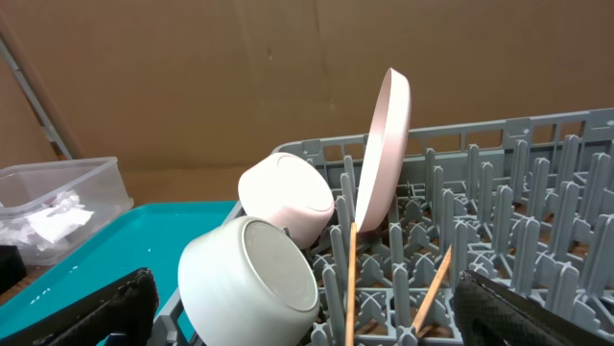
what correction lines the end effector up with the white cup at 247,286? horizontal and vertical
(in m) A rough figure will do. Left 0.04 meters, then down 0.08 meters
